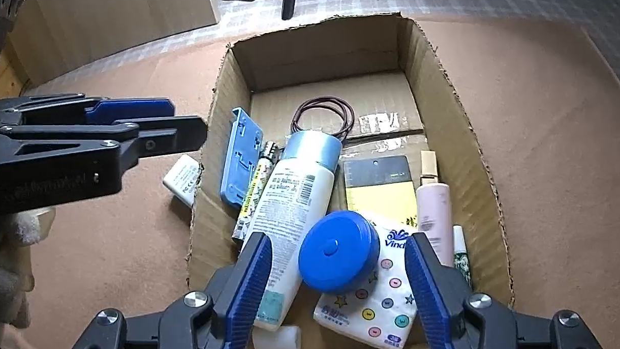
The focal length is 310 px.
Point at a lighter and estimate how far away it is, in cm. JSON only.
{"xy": [254, 192], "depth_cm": 21.6}
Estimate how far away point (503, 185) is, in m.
0.22
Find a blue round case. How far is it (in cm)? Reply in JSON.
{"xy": [338, 253], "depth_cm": 16.4}
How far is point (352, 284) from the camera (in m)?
0.15
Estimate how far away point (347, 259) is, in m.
0.16
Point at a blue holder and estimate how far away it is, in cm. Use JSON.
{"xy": [240, 162], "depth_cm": 22.8}
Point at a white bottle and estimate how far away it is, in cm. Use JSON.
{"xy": [292, 207], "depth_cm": 19.8}
